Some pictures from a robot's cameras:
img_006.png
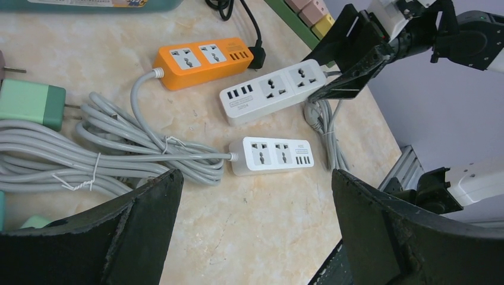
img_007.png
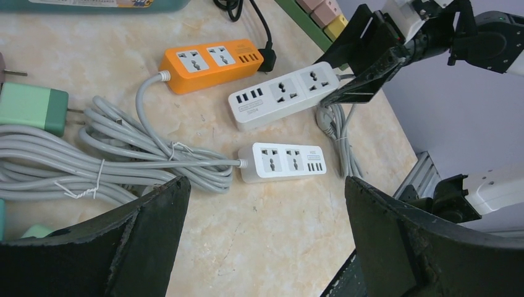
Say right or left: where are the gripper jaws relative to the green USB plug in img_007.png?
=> right
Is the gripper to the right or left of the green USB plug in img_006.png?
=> right
